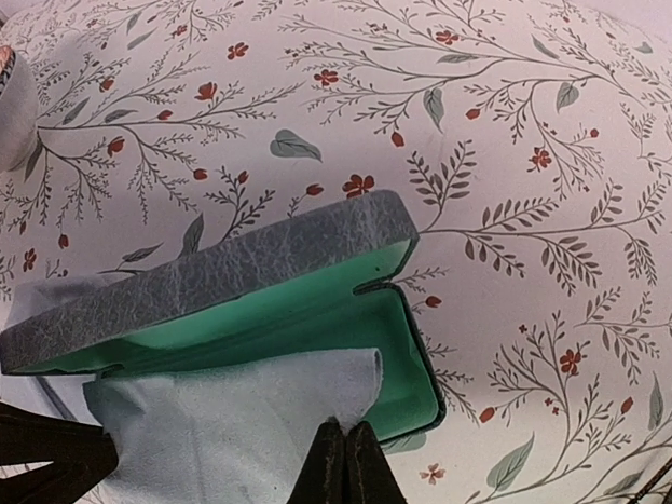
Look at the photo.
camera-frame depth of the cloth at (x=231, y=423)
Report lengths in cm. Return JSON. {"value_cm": 12.3}
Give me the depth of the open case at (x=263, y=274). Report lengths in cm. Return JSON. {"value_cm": 9.5}
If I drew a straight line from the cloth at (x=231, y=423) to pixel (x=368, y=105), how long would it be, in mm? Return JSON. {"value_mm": 179}
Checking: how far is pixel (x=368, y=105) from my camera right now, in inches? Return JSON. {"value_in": 8.0}
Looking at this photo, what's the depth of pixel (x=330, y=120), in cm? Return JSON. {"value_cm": 20.2}
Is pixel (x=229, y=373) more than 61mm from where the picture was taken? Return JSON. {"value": true}
